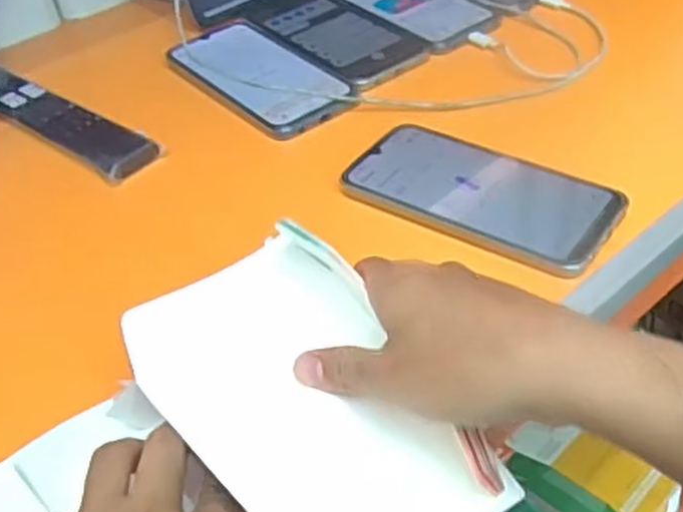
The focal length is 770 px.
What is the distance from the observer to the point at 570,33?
2.081 ft

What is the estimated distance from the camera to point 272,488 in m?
0.304

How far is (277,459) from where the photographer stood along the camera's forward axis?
32.0 cm

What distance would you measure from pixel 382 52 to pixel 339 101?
8.2cm

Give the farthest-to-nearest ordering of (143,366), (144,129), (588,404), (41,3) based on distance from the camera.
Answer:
1. (41,3)
2. (144,129)
3. (143,366)
4. (588,404)

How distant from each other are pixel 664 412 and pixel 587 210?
8.77 inches

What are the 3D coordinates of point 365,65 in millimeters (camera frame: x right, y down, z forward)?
(21, -152, 631)

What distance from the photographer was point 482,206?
18.75 inches

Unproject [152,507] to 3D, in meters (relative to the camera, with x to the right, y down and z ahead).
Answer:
(-0.071, 0.096, 0.295)

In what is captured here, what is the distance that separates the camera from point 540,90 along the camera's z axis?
58.2cm

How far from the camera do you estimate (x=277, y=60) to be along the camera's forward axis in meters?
0.638

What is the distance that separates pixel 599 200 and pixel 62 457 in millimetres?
330

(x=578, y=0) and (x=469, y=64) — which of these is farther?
(x=578, y=0)

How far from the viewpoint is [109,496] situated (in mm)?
300

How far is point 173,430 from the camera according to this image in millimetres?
329

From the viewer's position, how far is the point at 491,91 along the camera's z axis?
1.919ft

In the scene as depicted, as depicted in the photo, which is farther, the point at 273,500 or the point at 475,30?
the point at 475,30

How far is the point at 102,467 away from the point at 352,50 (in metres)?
0.435

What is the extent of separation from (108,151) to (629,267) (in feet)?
1.184

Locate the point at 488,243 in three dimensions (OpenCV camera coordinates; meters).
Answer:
(0.088, -0.007, 0.453)

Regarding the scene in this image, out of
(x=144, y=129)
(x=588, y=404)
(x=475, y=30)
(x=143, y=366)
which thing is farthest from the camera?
(x=475, y=30)

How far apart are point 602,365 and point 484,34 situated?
17.66 inches

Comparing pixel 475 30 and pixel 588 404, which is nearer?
pixel 588 404
